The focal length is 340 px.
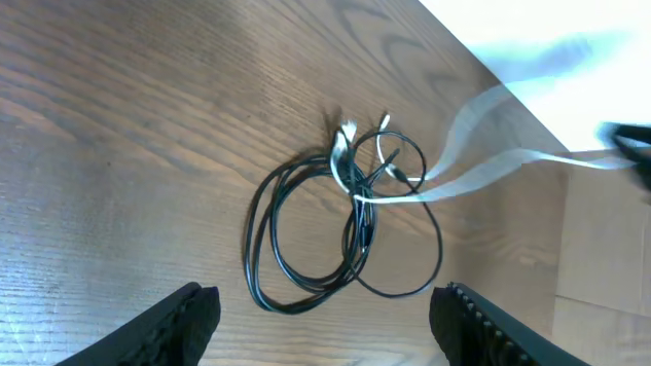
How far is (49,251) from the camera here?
0.798ft

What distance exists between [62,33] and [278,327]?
32.7 centimetres

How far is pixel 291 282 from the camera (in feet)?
1.22

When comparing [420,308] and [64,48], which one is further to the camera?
[420,308]

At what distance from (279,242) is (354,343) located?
0.18 meters

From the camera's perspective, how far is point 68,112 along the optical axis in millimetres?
250

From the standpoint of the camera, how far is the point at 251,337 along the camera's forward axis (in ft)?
1.12

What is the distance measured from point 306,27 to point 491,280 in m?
0.59

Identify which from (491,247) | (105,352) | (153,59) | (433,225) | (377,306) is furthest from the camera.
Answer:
(491,247)

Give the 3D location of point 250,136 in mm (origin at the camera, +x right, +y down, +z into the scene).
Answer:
(-77, -48, 343)

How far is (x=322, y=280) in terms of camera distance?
1.310 feet

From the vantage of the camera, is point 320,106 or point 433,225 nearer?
point 320,106

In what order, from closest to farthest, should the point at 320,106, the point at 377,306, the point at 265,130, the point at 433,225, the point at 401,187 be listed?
the point at 265,130, the point at 320,106, the point at 377,306, the point at 401,187, the point at 433,225

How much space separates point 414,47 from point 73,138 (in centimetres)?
45.2

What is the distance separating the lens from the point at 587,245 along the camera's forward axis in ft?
2.87

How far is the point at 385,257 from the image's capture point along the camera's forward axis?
18.49 inches

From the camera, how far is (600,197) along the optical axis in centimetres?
88.0

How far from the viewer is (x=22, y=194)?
234 mm

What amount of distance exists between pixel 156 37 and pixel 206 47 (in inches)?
1.68

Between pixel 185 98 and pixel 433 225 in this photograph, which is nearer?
pixel 185 98

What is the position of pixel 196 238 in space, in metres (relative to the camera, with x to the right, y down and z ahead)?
(-0.119, 0.051, 0.309)

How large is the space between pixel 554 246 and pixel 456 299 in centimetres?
100.2

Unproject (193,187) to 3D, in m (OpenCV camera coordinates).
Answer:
(-0.121, 0.004, 0.307)
